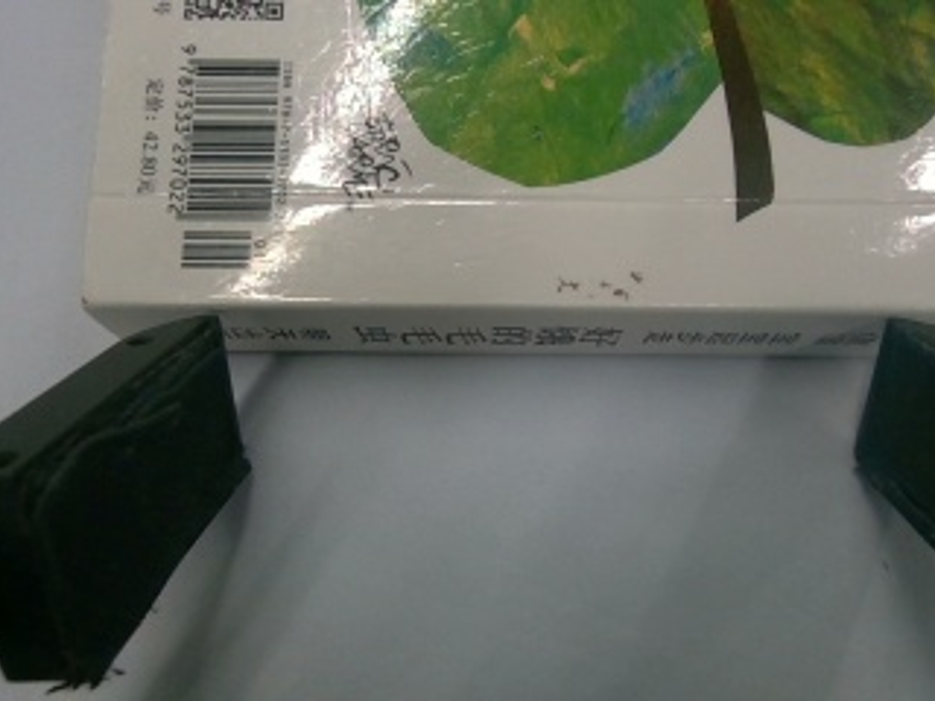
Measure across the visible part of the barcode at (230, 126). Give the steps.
Physical size: about 2.3 cm
Opposite edges: (225, 221), (234, 61)
Size in the image = sqrt((234 - 225)^2 + (221 - 61)^2) = 160 px
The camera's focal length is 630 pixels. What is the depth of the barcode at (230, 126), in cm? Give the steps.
Distance = focal length * physical size / size in the image = 630 * 2.3 / 160 = 9.1 cm
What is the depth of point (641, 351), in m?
0.10
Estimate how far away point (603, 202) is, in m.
0.09
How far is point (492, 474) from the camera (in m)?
0.09
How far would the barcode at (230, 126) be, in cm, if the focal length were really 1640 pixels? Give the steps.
Distance = focal length * physical size / size in the image = 1640 * 2.3 / 160 = 23.6 cm
